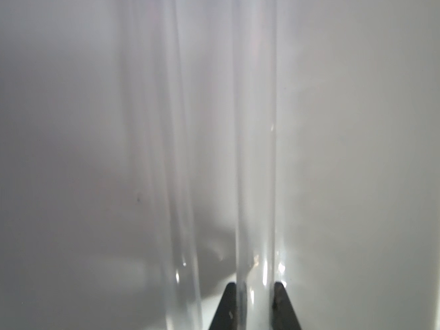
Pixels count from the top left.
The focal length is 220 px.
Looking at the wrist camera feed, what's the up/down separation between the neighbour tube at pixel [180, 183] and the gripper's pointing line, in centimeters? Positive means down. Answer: -4.4
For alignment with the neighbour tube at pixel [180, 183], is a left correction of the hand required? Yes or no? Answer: Yes
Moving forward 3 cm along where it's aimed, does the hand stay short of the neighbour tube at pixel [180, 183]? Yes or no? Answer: No
